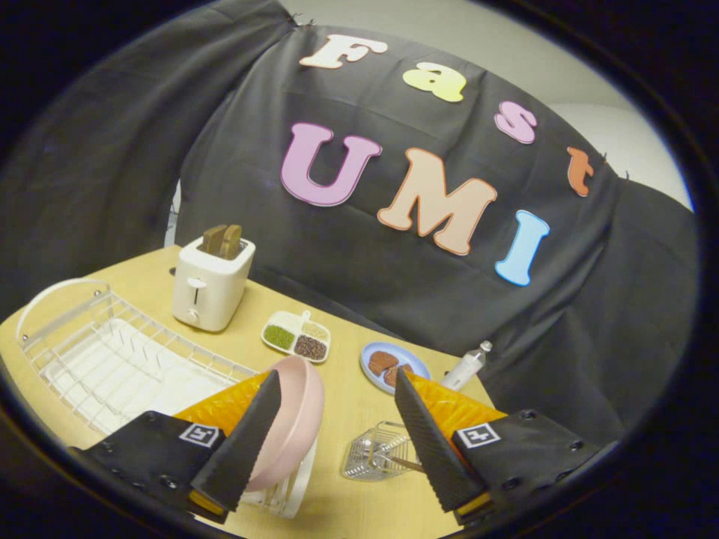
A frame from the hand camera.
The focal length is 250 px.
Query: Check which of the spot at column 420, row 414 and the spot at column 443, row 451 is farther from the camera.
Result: The spot at column 420, row 414, by depth.
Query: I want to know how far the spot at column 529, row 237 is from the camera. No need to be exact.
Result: Somewhere near 0.72 m.
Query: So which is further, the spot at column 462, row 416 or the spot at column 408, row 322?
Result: The spot at column 408, row 322 sits farther back.
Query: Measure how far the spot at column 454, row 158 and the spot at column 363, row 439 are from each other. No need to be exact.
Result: Looks like 0.87 m.
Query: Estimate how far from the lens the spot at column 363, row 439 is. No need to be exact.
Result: 0.29 m from the camera.
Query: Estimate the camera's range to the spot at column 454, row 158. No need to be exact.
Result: Somewhere near 0.68 m.
